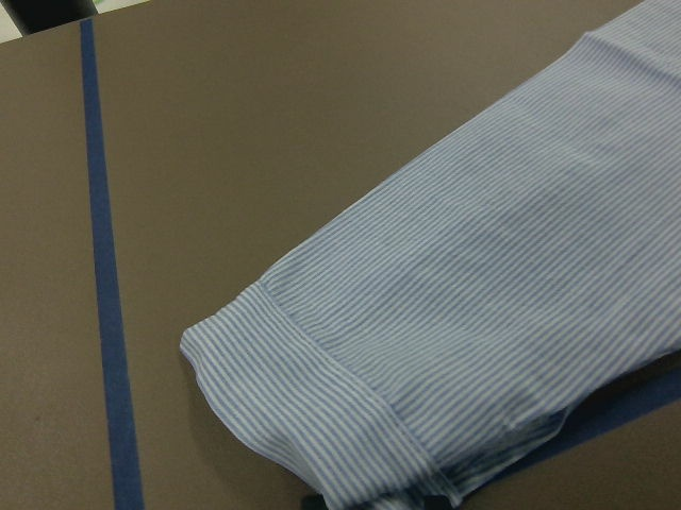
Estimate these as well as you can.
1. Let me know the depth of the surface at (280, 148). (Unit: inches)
10.7 inches
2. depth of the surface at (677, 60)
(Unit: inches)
10.9 inches
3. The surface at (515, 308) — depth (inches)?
7.7 inches
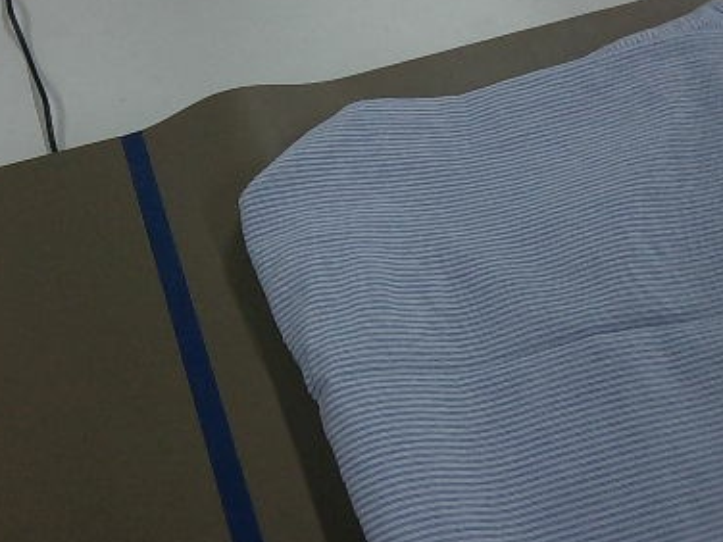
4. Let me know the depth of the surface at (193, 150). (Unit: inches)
15.9 inches
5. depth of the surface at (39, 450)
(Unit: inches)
13.0 inches
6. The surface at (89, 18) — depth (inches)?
23.5 inches
